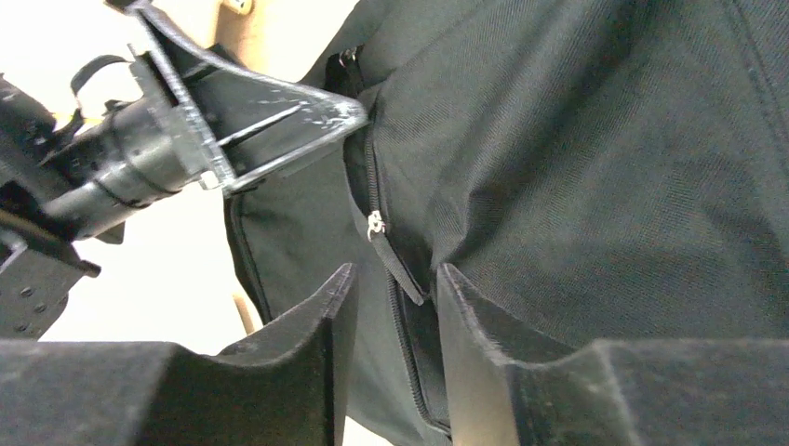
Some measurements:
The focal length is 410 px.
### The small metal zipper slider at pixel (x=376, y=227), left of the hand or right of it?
Pretty sure it's left.

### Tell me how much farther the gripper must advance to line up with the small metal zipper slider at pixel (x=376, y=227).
6.4 cm more.

